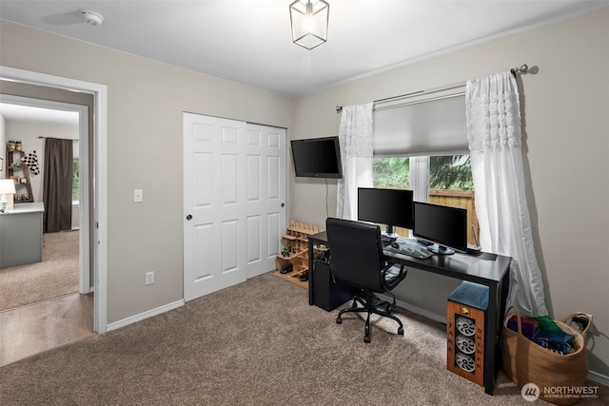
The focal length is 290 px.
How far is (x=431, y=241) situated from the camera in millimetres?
2500

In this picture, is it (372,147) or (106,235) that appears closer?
(106,235)

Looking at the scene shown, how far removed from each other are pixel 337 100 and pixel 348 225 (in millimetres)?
1741

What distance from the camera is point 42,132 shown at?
6105 millimetres

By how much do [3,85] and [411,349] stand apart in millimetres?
4262

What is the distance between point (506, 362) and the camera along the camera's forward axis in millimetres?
1932

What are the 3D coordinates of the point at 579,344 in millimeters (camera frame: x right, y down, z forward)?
(1640, 847, 1740)

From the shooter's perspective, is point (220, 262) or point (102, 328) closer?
point (102, 328)

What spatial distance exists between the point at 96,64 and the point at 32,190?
18.1ft

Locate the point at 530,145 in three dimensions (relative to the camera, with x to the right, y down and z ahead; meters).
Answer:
(1.66, -0.43, 2.14)

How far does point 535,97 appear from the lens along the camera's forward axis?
210 centimetres

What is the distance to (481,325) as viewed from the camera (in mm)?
1844

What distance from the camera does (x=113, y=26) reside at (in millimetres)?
2086

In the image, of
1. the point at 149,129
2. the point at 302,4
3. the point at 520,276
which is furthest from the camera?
the point at 149,129

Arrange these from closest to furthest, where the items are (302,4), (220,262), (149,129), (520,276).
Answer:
(302,4)
(520,276)
(149,129)
(220,262)

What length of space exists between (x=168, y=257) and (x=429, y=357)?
97.5 inches

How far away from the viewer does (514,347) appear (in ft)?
6.13

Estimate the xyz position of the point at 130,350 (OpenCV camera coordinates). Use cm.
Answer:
(-133, 113, 224)

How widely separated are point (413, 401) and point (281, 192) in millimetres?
2799

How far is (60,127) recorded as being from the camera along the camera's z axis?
6.34 metres

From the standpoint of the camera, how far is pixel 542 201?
6.89ft

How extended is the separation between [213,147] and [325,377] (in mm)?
2470

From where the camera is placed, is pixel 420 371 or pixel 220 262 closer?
pixel 420 371
